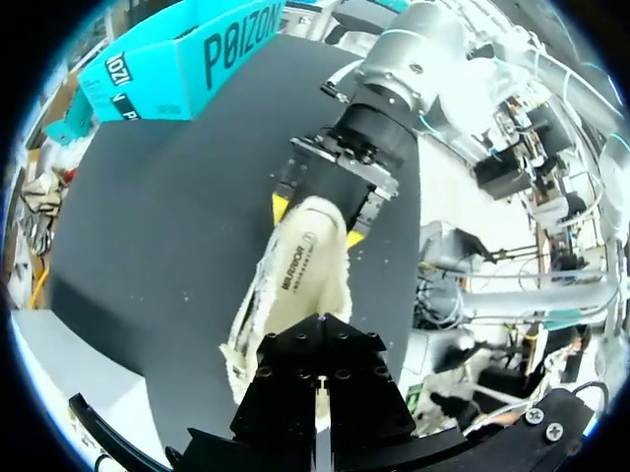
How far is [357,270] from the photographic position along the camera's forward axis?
282 millimetres

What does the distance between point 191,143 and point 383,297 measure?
1.197 ft

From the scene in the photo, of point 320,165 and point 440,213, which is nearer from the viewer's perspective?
point 320,165

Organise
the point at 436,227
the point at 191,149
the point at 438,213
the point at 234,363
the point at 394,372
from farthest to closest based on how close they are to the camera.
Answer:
the point at 438,213
the point at 436,227
the point at 394,372
the point at 191,149
the point at 234,363

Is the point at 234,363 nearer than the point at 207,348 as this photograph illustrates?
Yes

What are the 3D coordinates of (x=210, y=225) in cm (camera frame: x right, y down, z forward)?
(-13.6, -1.9, 23.1)

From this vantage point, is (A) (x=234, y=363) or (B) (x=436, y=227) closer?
(A) (x=234, y=363)

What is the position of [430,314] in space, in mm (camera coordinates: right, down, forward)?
(583, 384, 941)

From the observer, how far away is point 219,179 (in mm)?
244

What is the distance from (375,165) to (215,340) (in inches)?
10.91

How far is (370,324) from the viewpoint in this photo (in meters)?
0.273

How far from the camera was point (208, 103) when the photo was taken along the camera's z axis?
256 millimetres

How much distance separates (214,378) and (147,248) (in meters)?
0.184

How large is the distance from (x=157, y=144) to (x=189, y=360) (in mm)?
311

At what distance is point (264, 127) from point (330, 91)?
13.2 cm

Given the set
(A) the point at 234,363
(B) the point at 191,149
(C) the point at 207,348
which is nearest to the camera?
(A) the point at 234,363

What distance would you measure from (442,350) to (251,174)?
1110mm

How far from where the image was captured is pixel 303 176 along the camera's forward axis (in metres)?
0.282

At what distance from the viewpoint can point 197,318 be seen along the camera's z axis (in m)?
0.205

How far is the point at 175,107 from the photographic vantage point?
20.6 cm

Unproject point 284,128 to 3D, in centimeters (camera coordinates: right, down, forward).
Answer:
(-5.5, -17.8, 29.0)

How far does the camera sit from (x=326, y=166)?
0.976 feet

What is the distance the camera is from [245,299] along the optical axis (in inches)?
8.83
